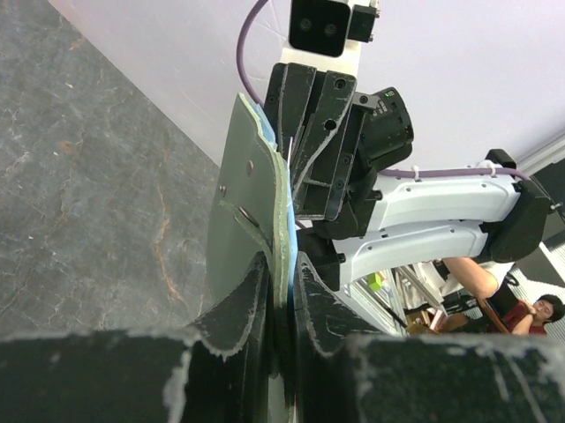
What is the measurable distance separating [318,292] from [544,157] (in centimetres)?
79.0

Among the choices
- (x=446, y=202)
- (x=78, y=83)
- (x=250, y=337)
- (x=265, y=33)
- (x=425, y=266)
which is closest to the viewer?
(x=250, y=337)

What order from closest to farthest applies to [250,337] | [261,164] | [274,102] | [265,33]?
[250,337]
[261,164]
[274,102]
[265,33]

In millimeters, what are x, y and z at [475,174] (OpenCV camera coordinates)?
(226, -44, 442)

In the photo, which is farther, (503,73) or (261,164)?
(503,73)

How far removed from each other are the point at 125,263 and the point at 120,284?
28 mm

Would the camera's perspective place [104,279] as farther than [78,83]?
No

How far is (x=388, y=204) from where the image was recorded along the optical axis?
15.97 inches

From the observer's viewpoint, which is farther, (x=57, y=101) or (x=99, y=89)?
(x=99, y=89)

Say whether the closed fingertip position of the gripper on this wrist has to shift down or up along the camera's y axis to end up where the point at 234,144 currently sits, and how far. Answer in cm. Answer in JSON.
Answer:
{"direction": "up", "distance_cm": 5.2}

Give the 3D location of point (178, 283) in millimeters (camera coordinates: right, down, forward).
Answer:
(-124, 86, 457)

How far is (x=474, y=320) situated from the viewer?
3.38 meters

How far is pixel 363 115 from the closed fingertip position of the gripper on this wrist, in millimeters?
175

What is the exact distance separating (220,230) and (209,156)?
1.867ft

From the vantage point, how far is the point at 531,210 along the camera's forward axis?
0.43 metres

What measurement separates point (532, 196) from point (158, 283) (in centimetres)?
43.3

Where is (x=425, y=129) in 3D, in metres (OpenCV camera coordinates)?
(0.267, -0.153, 0.710)

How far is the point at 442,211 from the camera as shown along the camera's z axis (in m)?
0.44

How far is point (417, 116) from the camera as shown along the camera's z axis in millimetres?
697

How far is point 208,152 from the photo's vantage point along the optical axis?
29.25 inches

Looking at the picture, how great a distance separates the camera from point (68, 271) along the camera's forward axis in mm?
353

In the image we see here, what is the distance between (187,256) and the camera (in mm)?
501

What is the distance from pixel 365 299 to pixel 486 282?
587 mm

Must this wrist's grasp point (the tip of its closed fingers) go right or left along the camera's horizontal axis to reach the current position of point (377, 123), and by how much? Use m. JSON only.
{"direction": "right", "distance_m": 0.085}

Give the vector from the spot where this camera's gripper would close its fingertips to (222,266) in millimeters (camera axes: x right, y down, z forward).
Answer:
(-30, 9, 46)

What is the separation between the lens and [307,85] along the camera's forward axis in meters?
0.26

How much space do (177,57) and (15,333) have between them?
528 millimetres
